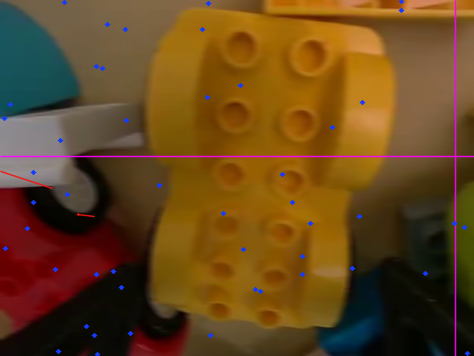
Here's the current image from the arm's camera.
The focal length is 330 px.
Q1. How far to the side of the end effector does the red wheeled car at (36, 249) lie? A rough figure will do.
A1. Left 0.07 m

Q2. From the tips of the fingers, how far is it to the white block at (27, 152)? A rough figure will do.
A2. Around 0.07 m

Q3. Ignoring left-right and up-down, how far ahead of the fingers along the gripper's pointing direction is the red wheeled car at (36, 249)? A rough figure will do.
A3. Around 0.01 m

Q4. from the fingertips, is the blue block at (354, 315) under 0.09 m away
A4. Yep

